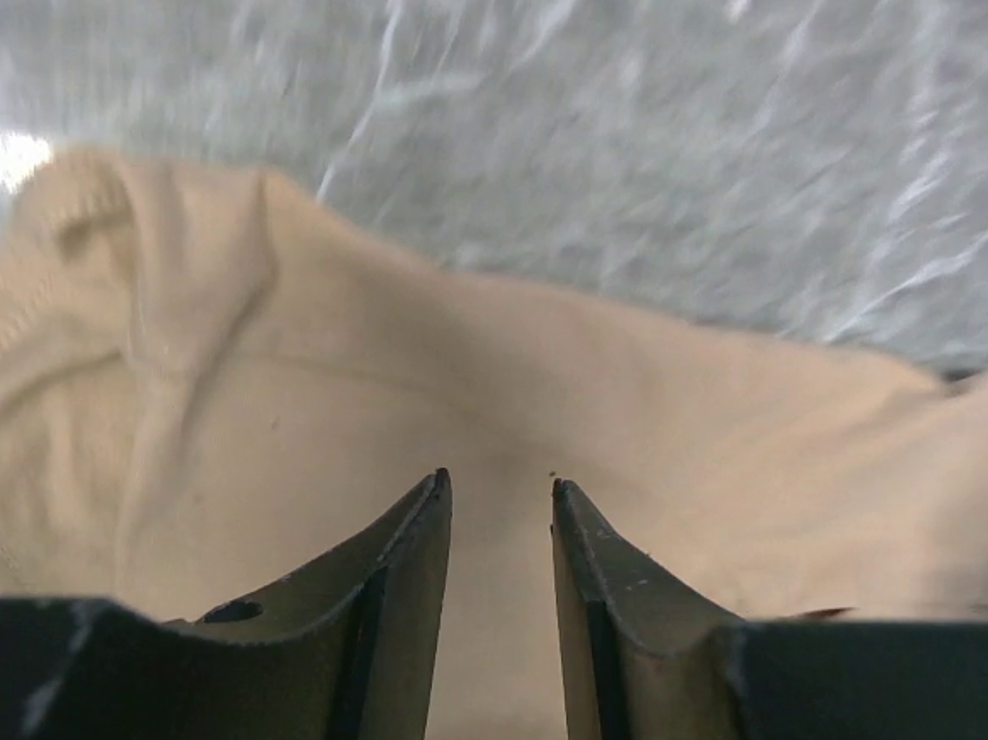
Euclidean distance, fingertips → the tan cloth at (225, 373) in inches? Format: JSON
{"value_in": 3.0}
